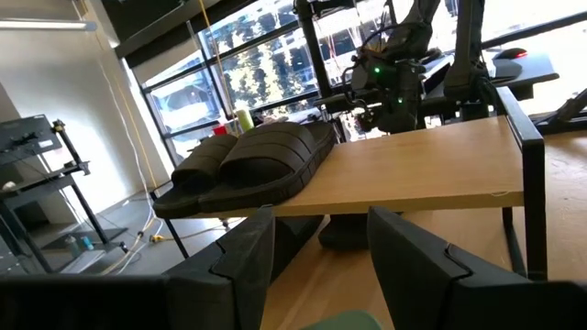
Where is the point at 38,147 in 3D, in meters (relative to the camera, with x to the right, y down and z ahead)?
(-2.216, -0.178, 2.520)

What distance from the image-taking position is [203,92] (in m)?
3.662

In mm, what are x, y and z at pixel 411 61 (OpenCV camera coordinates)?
(222, -204, 569)

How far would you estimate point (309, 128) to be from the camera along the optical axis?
0.443 meters

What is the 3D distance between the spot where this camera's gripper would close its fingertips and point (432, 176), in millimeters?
165

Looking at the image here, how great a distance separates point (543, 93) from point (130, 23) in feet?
13.674

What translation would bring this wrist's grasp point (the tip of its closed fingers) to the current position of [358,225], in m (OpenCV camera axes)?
(0.089, 0.073, 0.367)

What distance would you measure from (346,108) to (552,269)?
3.377 feet

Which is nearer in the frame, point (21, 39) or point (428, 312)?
point (428, 312)

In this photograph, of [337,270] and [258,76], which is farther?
[258,76]

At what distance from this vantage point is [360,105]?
0.600 m

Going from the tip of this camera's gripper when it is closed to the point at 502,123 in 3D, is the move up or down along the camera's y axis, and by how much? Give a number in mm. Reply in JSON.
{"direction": "up", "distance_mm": 65}

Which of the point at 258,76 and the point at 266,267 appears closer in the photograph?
the point at 266,267

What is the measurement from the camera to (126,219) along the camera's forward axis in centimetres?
362.2

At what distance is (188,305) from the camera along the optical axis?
0.134 ft

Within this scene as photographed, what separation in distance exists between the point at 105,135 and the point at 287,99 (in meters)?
2.316

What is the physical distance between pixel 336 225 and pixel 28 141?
3.057 metres

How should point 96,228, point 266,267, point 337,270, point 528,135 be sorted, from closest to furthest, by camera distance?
1. point 266,267
2. point 528,135
3. point 337,270
4. point 96,228

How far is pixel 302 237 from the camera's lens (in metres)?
0.502

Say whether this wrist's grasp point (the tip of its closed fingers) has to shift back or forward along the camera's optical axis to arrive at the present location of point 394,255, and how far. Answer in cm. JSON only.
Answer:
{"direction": "back", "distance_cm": 2.8}

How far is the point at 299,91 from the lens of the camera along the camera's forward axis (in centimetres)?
324.6

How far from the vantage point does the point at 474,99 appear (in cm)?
65.8

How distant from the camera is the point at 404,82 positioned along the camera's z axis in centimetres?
56.5

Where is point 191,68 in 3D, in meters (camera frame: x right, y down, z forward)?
(-1.278, -1.212, 3.596)

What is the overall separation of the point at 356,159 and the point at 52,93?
4.105 m

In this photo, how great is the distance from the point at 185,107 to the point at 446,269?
4130 mm

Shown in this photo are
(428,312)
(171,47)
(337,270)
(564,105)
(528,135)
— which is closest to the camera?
(428,312)
